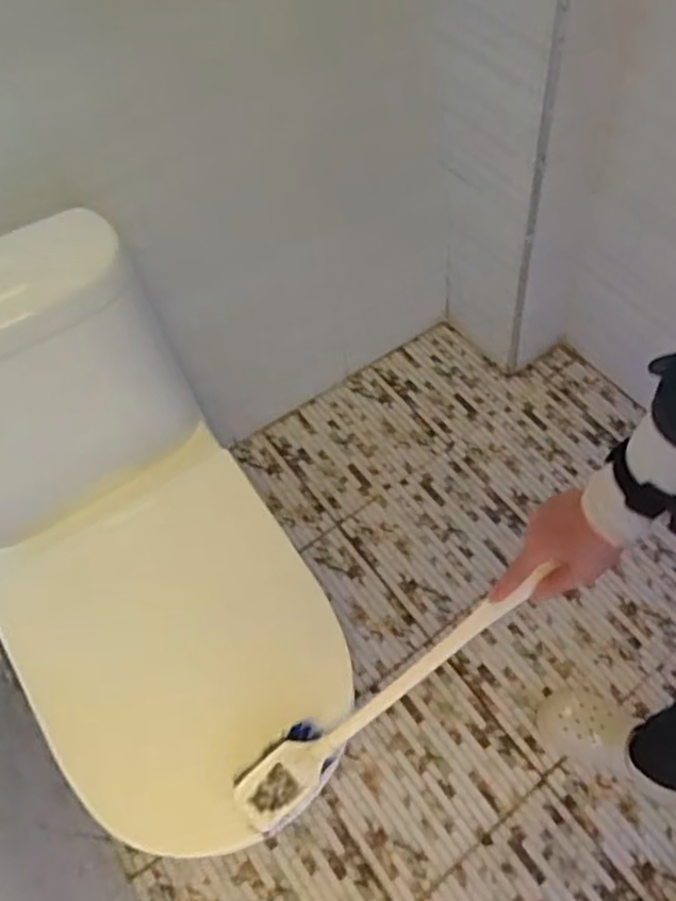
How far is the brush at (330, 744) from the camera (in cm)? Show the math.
Edges: (251, 824), (545, 564)
Physical span parallel to the image plane ≈ 39.8 cm
Apparent span = √((545 - 251)² + (824 - 564)²) = 392 px
Focal length ≈ 710 px
Depth = focal length × physical span / apparent span = 710 × 39.8 / 392 = 72.1 cm
